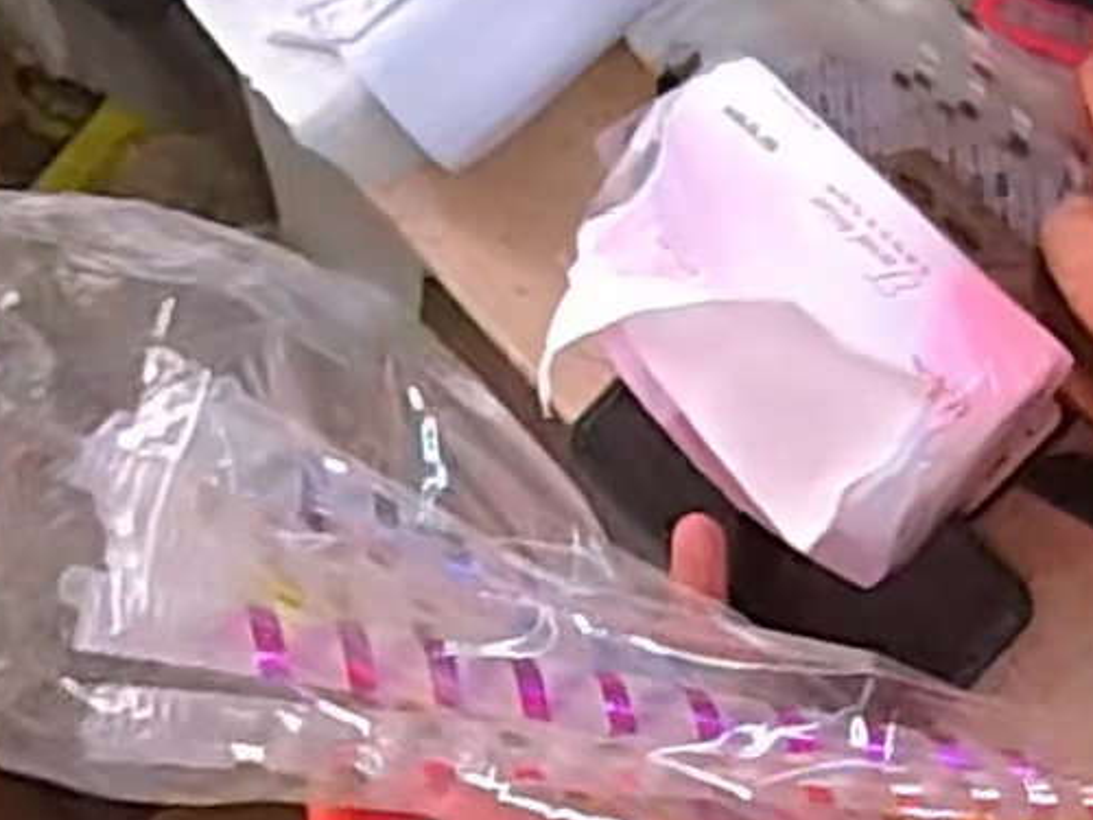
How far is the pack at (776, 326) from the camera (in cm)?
47.1
